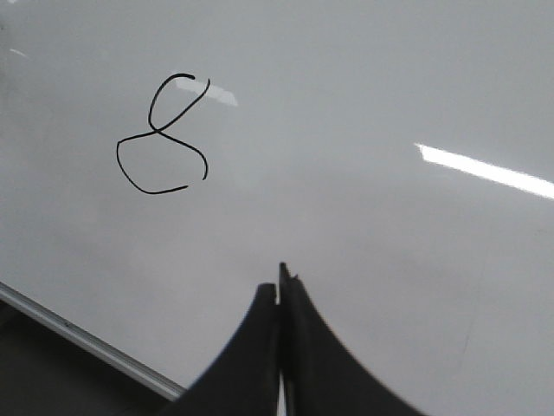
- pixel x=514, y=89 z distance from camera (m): 0.299
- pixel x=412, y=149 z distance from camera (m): 0.324
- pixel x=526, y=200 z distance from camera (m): 0.299
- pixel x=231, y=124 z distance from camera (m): 0.382
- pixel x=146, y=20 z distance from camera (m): 0.409
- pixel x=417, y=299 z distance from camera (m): 0.326
